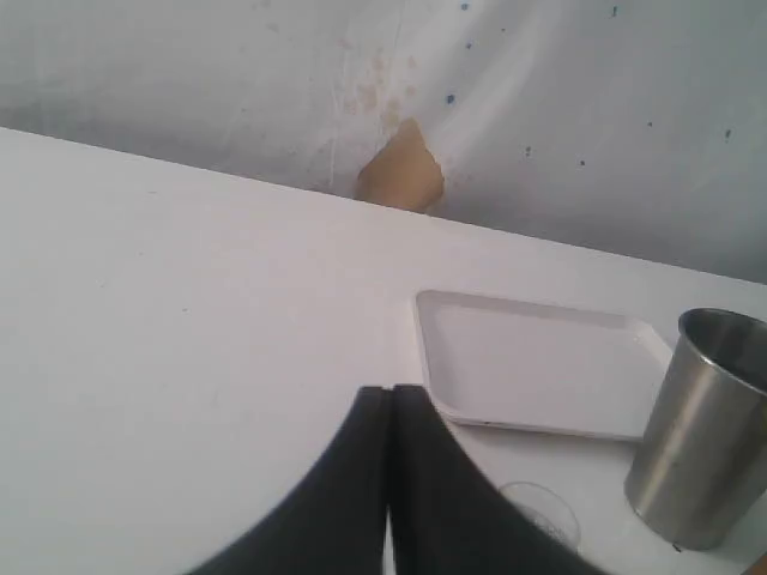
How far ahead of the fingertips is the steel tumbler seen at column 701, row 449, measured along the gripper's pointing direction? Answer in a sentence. The forward distance from the fingertips along the gripper's pointing direction to the steel tumbler seen at column 701, row 449 is 16.7 centimeters.
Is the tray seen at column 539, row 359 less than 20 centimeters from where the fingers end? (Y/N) N.
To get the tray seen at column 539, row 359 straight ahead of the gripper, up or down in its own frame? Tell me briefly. Shift down.
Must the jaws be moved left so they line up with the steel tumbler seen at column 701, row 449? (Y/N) N.
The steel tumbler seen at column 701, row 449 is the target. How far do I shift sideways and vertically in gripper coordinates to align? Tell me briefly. Move the gripper 17.2 centimeters right and 13.8 centimeters down.
